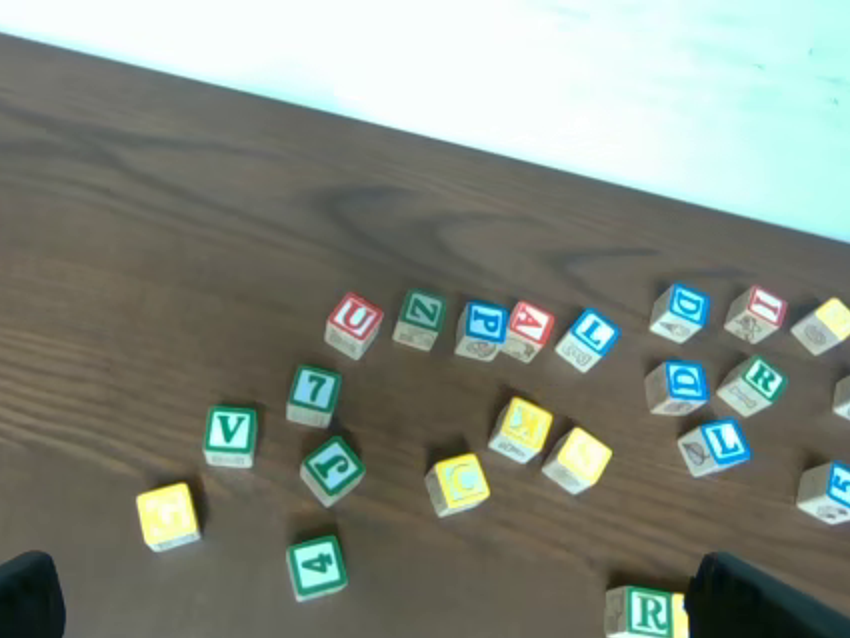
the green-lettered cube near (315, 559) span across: 3.2 cm.
